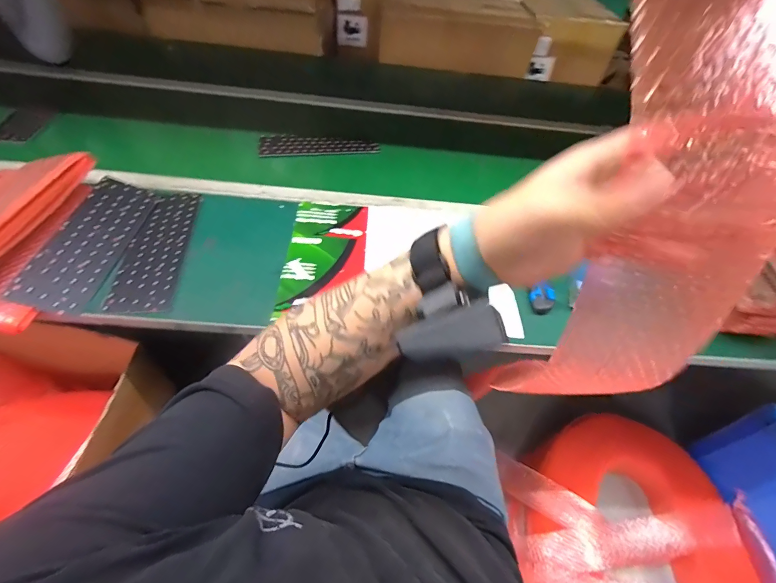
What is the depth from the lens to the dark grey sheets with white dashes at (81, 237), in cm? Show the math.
Edge pixels: (137, 187), (37, 309)
Real size across the view: about 25.8 cm
Size in pixels = sqrt((137 - 37)^2 + (309 - 187)^2) = 158 px
Focal length: about 380 px
Depth = focal length * real size / size in pixels = 380 * 25.8 / 158 = 62.1 cm
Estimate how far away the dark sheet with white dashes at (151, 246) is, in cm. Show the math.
Edge pixels: (185, 193), (132, 314)
Real size across the view: about 22.4 cm
Size in pixels = sqrt((185 - 132)^2 + (314 - 193)^2) = 132 px
Depth = focal length * real size / size in pixels = 380 * 22.4 / 132 = 64.5 cm
